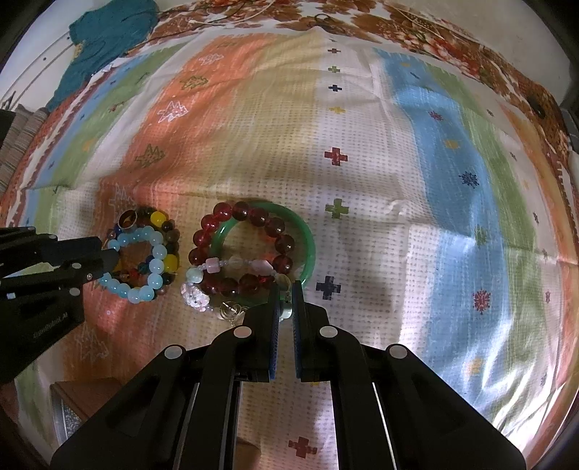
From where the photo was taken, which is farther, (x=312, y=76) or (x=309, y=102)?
(x=312, y=76)

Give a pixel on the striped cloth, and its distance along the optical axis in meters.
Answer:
(362,108), 0.201 meters

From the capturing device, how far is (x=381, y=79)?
0.758 ft

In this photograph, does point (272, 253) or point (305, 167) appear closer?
point (272, 253)

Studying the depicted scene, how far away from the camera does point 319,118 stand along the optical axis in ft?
0.630

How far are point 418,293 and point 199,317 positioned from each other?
0.154 meters

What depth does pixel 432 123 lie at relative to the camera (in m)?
0.203

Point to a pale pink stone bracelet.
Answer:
(217,266)

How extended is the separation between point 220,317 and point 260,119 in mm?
178

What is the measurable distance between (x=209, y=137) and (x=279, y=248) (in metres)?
0.130

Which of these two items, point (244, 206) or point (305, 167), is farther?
point (305, 167)

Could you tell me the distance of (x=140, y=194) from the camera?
0.159 metres

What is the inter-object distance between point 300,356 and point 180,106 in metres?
0.276

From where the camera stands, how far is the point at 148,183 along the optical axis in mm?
161

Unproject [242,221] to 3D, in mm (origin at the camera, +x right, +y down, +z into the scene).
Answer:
(-33, -11, 157)

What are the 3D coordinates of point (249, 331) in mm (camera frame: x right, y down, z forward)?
(-14, 34, 73)

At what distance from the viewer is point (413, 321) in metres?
0.129

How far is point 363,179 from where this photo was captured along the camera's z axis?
168 mm

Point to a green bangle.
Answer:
(305, 235)

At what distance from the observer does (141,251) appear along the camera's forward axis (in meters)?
0.154

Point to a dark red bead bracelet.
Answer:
(239, 212)
